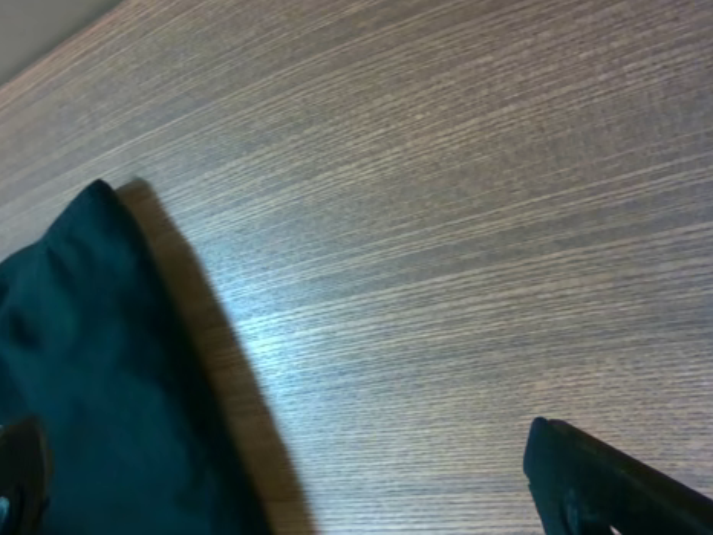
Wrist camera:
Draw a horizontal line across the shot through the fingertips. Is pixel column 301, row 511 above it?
No.
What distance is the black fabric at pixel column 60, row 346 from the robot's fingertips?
Looks like 274 millimetres.
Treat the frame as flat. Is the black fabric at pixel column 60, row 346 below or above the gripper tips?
The black fabric at pixel column 60, row 346 appears above the gripper tips in the frame.
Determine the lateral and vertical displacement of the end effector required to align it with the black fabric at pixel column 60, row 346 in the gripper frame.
Move the gripper 155 millimetres to the left and 114 millimetres down.
